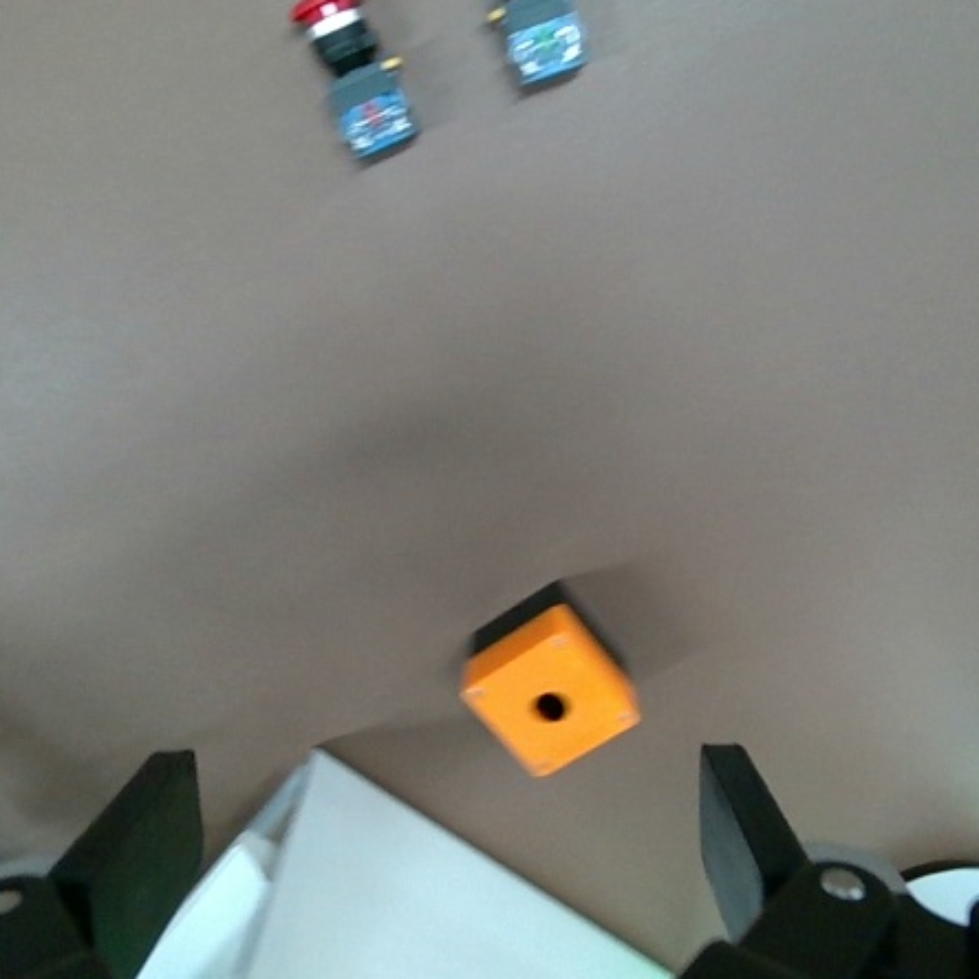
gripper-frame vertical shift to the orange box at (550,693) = 12 cm down.
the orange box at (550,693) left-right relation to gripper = Right.
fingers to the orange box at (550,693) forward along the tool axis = 34 cm.
